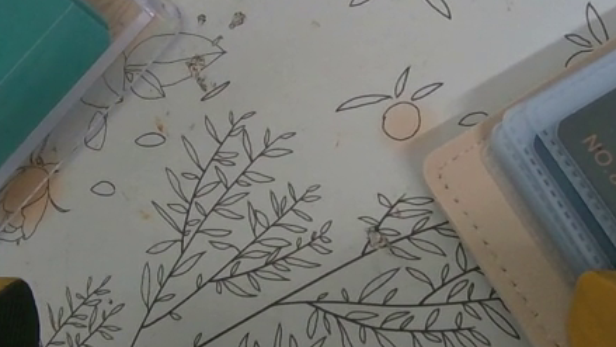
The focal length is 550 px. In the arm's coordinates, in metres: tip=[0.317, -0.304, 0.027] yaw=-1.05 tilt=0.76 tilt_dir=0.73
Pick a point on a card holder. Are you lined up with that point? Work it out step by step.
Card holder: at (484, 204)
Spot straight below the gripper: (321, 296)
Gap right in the image ≈ 0.034 m
Gap up in the image ≈ 0.016 m
Image right, in the arm's axes = (cos(yaw), sin(yaw)) = (cos(-1.05), sin(-1.05)) = (0.498, -0.867)
Image up, in the arm's axes = (-sin(yaw), cos(yaw)) = (0.867, 0.498)
Move = gap right × image right + gap up × image up = 0.034 × (0.498, -0.867) + 0.016 × (0.867, 0.498) = (0.031, -0.022) m
New position = tip + move = (0.317, -0.304) + (0.031, -0.022) = (0.348, -0.326) m
Length of the move = √(0.031² + (-0.022)²) = 0.038 m
Lined up (within 0.02 m)? 0.038 ≥ 0.02, so no
